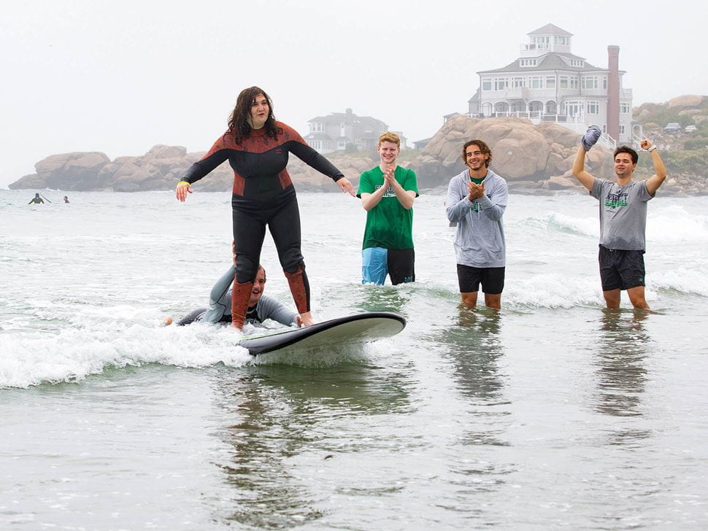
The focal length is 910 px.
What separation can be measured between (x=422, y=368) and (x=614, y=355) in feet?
5.50

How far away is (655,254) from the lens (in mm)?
20625

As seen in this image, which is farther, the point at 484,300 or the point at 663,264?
the point at 663,264

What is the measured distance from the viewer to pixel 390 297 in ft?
33.5

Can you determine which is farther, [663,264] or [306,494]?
[663,264]

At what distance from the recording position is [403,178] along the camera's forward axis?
9.29 metres

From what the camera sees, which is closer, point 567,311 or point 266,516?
point 266,516

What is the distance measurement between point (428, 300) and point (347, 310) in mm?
1061

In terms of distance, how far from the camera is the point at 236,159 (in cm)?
719

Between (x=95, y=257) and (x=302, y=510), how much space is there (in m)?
16.8

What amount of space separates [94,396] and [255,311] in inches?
83.4

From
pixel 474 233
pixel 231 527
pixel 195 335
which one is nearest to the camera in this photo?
pixel 231 527

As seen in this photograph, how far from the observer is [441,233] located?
28.0 metres

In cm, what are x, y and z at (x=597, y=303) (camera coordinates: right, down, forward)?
(293, 45, 1101)

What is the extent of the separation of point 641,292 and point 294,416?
5392 millimetres

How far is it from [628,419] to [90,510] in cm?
308

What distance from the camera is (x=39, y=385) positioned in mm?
6258

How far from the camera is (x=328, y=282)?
1384 centimetres

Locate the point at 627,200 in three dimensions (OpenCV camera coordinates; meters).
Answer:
(2.72, -0.65, 9.09)

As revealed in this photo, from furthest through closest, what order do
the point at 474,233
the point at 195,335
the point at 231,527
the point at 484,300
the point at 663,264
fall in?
1. the point at 663,264
2. the point at 484,300
3. the point at 474,233
4. the point at 195,335
5. the point at 231,527

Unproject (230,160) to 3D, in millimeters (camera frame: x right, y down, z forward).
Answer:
(-992, -839, 7328)

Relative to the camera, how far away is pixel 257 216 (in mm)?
7281

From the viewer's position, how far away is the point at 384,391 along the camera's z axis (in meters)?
6.16
